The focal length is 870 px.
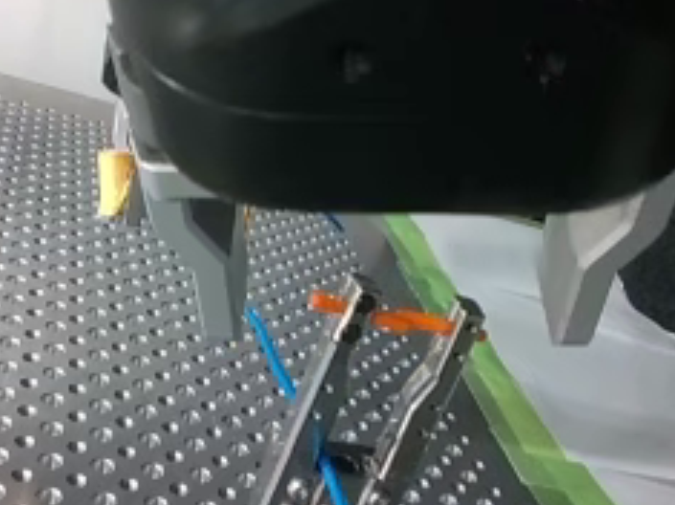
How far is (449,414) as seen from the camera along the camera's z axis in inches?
18.93

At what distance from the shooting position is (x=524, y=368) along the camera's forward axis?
575mm

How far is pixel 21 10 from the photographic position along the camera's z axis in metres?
1.148

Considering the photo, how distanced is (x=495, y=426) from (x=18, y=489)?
0.265m

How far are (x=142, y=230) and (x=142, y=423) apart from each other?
0.206m

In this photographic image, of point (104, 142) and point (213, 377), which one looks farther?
point (104, 142)

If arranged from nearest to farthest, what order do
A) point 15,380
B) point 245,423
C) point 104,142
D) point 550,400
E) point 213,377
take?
1. point 15,380
2. point 245,423
3. point 213,377
4. point 550,400
5. point 104,142

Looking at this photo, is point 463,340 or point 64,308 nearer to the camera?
point 463,340

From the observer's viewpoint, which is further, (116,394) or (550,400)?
(550,400)

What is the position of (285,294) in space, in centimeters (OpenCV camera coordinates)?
(-3.3, 2.6, 54.8)

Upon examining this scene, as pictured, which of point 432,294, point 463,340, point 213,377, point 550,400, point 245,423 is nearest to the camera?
point 463,340

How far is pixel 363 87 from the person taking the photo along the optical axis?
0.081m

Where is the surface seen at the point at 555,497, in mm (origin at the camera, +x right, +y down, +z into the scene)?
(111, 125, 442)

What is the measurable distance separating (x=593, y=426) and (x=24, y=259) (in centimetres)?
34.9

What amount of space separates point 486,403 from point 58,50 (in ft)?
2.932

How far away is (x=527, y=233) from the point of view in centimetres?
88.0

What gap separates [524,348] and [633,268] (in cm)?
31.3

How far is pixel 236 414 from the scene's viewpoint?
0.409 meters

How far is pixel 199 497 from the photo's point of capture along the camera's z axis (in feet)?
1.146

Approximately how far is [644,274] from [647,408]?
28.6cm

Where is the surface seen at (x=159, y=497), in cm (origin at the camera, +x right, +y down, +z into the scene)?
(-7.0, 9.7, 34.1)

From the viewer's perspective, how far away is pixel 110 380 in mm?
401

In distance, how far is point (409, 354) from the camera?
531 mm
